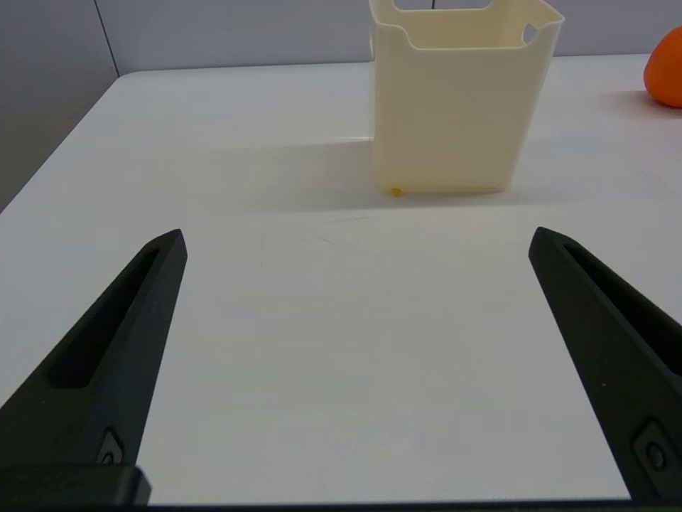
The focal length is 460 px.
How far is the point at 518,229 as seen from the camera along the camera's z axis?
324 mm

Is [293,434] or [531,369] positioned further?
[531,369]

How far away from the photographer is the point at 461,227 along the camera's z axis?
32.6 cm

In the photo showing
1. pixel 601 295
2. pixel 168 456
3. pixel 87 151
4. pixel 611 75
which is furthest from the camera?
pixel 611 75

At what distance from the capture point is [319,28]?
0.566 m

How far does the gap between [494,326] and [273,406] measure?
12.9 cm

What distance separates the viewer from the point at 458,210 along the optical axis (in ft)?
1.126

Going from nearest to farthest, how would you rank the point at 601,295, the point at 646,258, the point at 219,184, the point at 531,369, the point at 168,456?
1. the point at 601,295
2. the point at 168,456
3. the point at 531,369
4. the point at 646,258
5. the point at 219,184

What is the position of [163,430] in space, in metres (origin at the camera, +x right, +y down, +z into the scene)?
(-0.084, 0.082, 0.212)

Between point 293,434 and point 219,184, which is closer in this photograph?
point 293,434

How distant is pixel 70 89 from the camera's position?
0.590 m

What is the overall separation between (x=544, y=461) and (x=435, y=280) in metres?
0.119

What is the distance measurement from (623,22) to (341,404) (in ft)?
2.025

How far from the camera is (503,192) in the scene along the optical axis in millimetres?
361

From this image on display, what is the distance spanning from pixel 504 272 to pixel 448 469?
0.138 metres

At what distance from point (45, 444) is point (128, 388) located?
0.018 metres

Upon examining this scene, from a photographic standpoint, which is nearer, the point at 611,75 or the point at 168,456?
the point at 168,456

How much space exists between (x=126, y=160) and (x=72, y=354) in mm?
376

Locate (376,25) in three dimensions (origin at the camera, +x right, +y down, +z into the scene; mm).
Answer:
(22, -145, 289)

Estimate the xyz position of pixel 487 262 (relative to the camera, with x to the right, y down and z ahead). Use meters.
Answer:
(0.095, 0.004, 0.298)

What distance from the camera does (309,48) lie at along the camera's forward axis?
581mm

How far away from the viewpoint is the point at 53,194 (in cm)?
36.9

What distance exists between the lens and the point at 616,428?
0.282 feet
